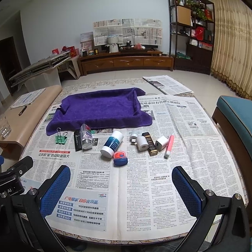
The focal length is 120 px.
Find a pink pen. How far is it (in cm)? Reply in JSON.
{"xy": [169, 146], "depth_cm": 31.1}
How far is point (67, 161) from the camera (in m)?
0.318
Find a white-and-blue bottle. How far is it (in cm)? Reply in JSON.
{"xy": [112, 145], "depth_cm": 30.9}
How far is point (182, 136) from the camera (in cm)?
34.4
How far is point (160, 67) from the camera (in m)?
1.990
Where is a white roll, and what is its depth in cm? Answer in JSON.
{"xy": [142, 143], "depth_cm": 31.2}
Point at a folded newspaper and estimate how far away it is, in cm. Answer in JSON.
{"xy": [167, 85], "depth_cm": 60.4}
